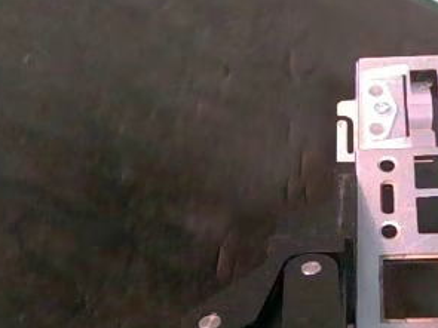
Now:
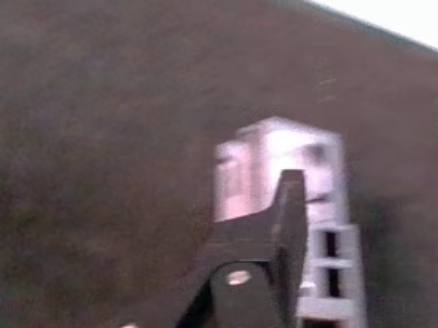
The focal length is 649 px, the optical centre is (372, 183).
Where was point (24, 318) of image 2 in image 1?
[121, 291]
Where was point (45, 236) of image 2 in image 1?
[145, 207]
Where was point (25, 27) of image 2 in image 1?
out of view
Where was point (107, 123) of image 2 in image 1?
[211, 95]
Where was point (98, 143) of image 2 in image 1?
[202, 114]
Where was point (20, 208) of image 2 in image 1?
[122, 175]
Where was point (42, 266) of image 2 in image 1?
[141, 238]
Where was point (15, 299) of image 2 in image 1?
[113, 270]
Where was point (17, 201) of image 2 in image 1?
[119, 167]
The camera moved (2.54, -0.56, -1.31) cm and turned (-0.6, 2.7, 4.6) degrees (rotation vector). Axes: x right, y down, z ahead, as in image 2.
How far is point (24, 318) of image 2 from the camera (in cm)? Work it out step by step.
Match in image 1: (121, 291)
Lens distortion: small
Without the rotation = (121, 291) rotated by (0.6, -2.7, -4.6) degrees = (95, 307)
Disparity in x = 95 − 24 = 71 px
Pixels from centre = 95 − 372 = -277 px
Depth = (focal length × move right − pixels from centre × move ahead) ÷ disparity = (649 × 2.54 − (-277) × (-1.31)) ÷ 71 = (1648.46 − 362.87) ÷ 71 = 1285.59 ÷ 71 = 18.1 cm
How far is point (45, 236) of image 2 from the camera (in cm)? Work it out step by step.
Match in image 1: (145, 207)
Lens distortion: small
Without the rotation = (145, 207) rotated by (0.6, -2.7, -4.6) degrees = (113, 220)
Disparity in x = 113 − 45 = 68 px
Pixels from centre = 113 − 372 = -259 px
Depth = (focal length × move right − pixels from centre × move ahead) ÷ disparity = (649 × 2.54 − (-259) × (-1.31)) ÷ 68 = (1648.46 − 339.29) ÷ 68 = 1309.17 ÷ 68 = 19.3 cm
